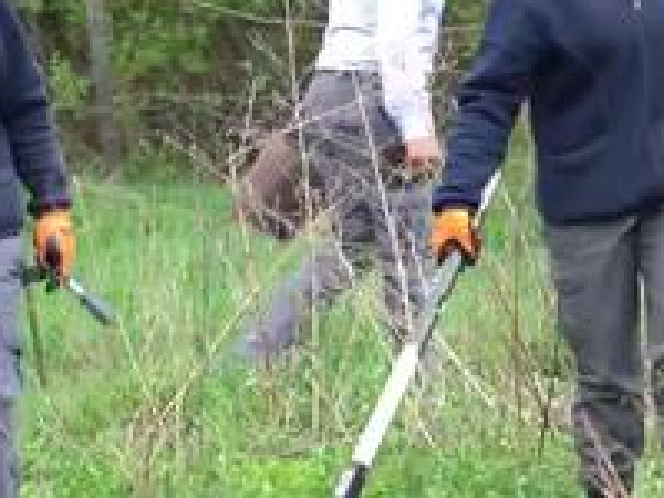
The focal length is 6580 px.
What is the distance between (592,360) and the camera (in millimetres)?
14432

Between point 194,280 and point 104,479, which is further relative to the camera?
point 194,280

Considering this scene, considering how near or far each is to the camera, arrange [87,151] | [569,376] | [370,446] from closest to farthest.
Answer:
[370,446] < [569,376] < [87,151]

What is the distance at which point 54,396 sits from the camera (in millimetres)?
18031

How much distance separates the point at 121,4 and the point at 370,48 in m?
20.6

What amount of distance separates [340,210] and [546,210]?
4.03 meters

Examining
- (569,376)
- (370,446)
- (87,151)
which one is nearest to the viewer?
(370,446)

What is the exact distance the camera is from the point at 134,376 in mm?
17302

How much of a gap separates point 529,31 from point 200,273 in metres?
4.72

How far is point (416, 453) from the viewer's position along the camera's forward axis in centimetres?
1543

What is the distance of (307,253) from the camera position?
17.8m

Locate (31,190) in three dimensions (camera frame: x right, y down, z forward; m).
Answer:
(-0.68, -0.13, 14.88)

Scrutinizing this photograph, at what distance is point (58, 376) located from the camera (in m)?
19.2

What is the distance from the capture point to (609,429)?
47.6ft

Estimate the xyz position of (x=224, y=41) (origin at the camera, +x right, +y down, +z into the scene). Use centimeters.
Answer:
(-66, -127, 4047)

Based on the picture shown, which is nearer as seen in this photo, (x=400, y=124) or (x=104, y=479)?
(x=104, y=479)

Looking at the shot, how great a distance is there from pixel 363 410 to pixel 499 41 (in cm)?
302

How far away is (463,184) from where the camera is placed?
14.2m

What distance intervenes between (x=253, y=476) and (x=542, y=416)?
82 cm

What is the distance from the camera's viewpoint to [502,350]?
16892mm

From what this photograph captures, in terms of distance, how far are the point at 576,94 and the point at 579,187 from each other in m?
0.21

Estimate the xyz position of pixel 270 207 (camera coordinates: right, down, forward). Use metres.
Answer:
(-0.17, -0.12, 18.66)

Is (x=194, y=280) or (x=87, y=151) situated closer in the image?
(x=194, y=280)
